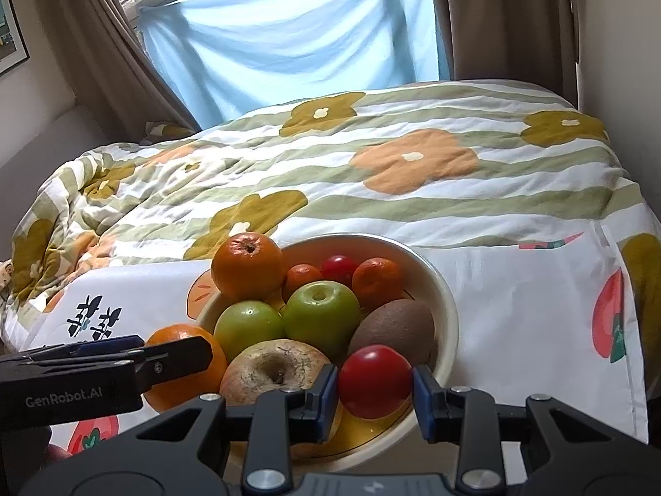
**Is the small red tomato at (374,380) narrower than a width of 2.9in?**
Yes

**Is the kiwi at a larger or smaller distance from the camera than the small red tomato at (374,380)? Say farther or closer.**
Farther

